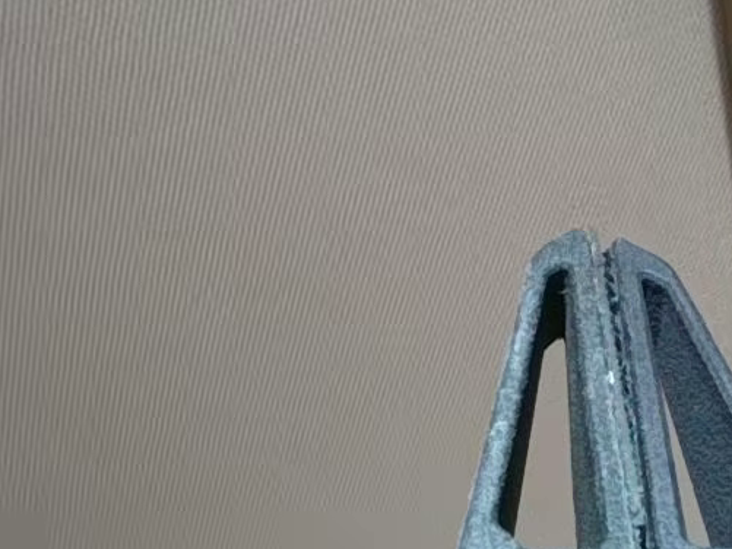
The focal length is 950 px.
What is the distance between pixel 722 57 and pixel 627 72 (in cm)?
2.6

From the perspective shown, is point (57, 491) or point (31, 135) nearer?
point (31, 135)

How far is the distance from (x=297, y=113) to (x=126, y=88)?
0.040 meters

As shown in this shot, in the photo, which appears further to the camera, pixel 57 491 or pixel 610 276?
pixel 57 491

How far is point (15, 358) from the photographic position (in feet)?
0.894

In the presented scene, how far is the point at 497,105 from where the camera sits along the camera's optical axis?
0.245 metres

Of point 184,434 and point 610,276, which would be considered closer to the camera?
point 610,276

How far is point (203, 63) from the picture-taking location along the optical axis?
237 millimetres

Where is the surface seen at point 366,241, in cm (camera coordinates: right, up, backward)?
(0.1, 0.9, -26.2)

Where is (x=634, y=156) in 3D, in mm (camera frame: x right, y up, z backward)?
(74, 33, -254)

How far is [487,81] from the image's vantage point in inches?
9.54

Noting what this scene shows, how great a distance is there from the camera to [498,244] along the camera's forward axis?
10.42 inches

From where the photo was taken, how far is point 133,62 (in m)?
0.236

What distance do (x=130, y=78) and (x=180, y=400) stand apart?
0.095 meters

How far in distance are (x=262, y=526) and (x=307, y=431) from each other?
0.130 ft

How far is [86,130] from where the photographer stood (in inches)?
9.58

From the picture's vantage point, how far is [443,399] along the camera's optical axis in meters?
0.289

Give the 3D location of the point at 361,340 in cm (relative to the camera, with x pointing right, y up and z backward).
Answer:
(-0.1, -1.9, -27.7)

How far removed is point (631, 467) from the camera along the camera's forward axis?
8.4cm

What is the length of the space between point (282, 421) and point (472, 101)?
11.2 centimetres

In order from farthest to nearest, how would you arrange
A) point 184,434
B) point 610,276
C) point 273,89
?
point 184,434
point 273,89
point 610,276

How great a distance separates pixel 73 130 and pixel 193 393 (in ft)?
0.269

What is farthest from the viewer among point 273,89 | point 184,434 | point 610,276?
point 184,434
